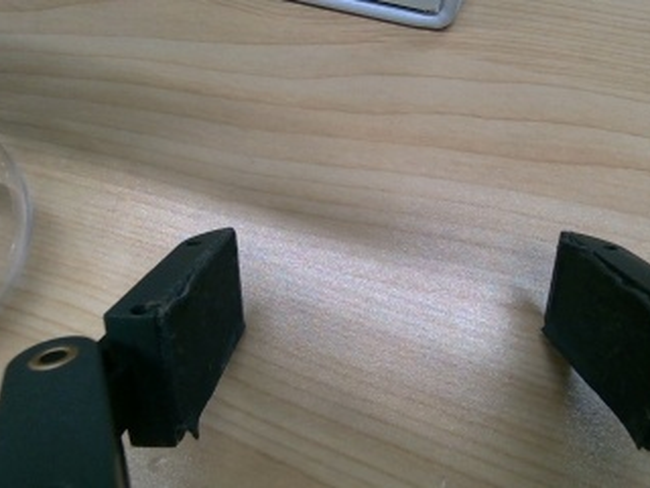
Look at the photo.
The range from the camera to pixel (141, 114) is 14.0 centimetres.
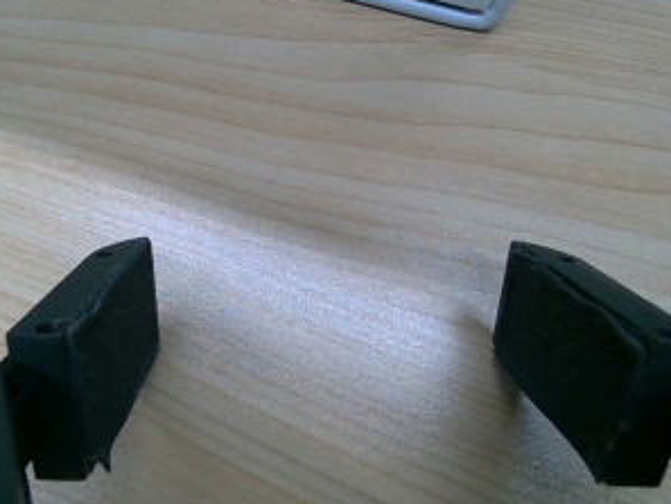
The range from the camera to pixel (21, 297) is 10.3 centimetres.
